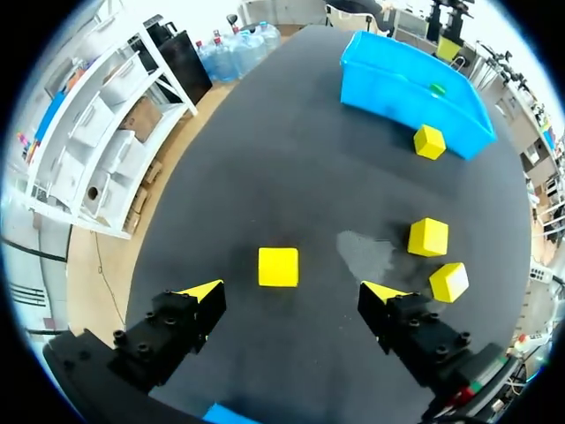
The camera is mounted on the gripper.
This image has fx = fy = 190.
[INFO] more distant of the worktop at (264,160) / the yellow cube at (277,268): worktop
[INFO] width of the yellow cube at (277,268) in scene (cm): 3.2
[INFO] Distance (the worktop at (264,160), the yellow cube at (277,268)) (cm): 12.2
